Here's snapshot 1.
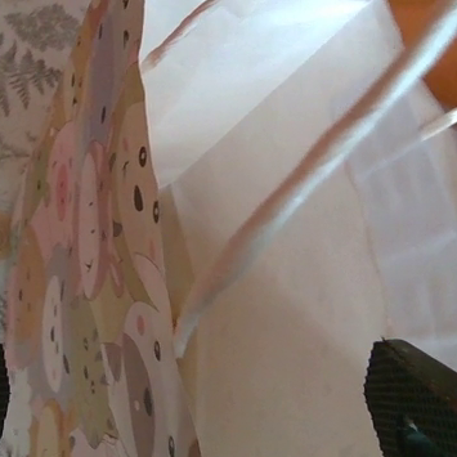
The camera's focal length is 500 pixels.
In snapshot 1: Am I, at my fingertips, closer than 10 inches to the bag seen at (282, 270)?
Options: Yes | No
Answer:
Yes
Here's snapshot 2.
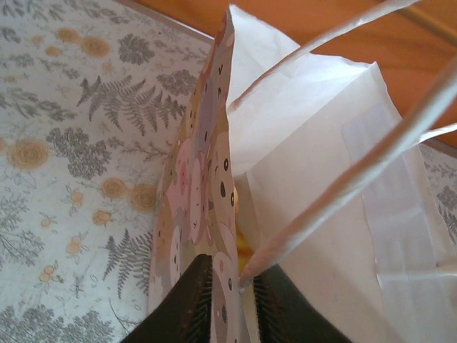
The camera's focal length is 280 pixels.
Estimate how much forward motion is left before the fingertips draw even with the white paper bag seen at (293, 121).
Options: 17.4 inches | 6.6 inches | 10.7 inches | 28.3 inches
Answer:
6.6 inches
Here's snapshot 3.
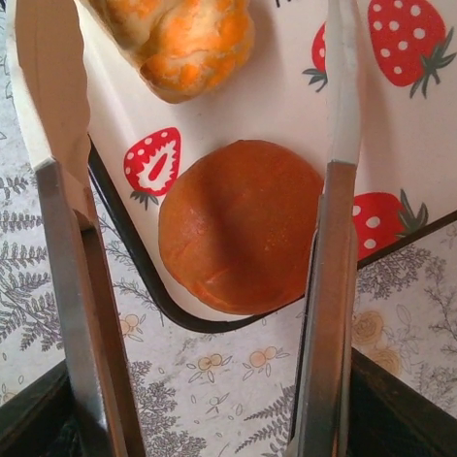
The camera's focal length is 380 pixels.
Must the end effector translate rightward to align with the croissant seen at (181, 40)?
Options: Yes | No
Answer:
No
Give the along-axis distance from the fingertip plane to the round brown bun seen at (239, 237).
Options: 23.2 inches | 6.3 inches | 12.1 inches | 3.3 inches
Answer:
3.3 inches
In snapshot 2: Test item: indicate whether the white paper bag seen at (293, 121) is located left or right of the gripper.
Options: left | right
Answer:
right
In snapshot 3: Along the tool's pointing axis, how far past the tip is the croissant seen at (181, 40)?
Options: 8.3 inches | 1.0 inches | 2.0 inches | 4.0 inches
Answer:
4.0 inches
